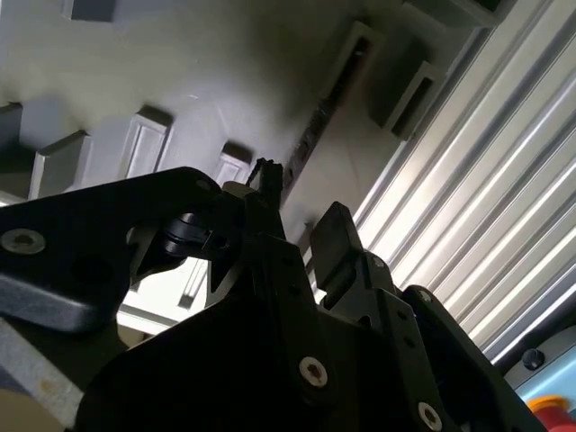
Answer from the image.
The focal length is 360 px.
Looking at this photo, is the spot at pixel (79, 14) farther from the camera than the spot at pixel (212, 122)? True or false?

False

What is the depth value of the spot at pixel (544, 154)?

From the lens, the spot at pixel (544, 154) is about 21.5cm away.

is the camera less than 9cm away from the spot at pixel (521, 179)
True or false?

False

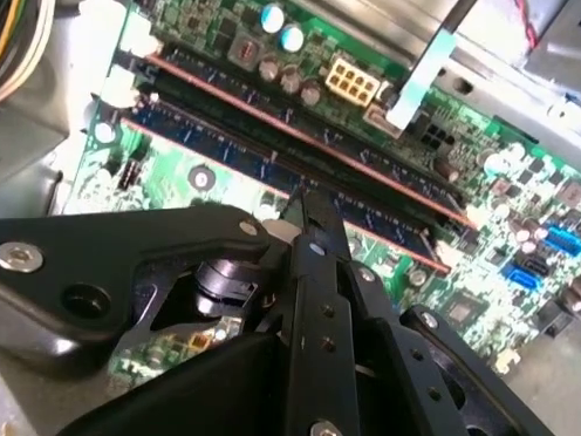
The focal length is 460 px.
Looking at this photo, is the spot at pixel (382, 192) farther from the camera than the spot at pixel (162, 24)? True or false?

True

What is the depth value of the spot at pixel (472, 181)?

From the lens, the spot at pixel (472, 181) is about 20.3cm away.

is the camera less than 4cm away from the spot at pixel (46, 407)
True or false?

False

